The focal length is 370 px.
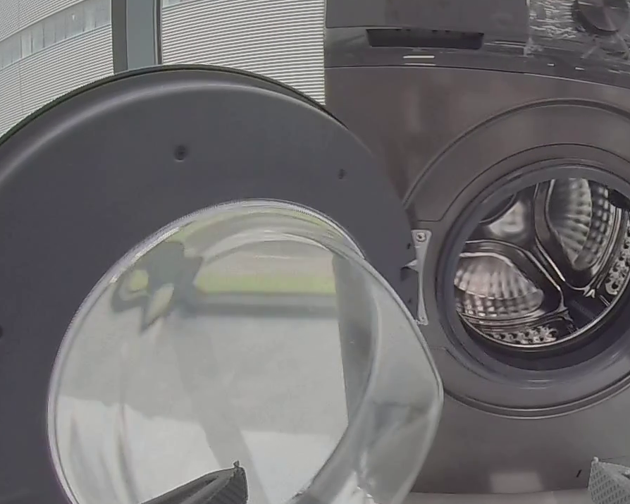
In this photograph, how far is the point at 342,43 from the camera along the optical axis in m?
0.37

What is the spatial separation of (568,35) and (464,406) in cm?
50.8

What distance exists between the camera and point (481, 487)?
0.55 metres

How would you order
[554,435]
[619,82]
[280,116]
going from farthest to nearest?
[554,435] > [619,82] > [280,116]

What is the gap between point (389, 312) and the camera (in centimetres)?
28.2

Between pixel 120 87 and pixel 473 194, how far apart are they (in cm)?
35.2

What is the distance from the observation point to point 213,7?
1.09m

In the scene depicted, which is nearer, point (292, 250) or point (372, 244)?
point (292, 250)

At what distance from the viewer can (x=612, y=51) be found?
276 mm

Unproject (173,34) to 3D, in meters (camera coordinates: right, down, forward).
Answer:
(-0.508, -0.730, 1.158)

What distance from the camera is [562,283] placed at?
65.7 cm

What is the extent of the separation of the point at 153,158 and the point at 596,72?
41.3 centimetres

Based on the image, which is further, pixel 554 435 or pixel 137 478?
pixel 554 435

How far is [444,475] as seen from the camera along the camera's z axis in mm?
553

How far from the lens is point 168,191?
20.1 centimetres

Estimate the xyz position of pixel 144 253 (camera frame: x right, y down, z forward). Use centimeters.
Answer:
(-9.4, 0.0, 20.0)

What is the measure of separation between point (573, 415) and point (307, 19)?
1.21m

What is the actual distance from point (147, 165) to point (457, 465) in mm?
631

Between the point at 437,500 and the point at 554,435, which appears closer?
the point at 554,435

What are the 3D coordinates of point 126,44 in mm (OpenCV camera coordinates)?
(-634, -665, 1089)

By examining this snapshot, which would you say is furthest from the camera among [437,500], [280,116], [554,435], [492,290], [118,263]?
[492,290]

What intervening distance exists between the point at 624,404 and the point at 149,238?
0.66 m

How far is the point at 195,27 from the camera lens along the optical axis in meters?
1.13
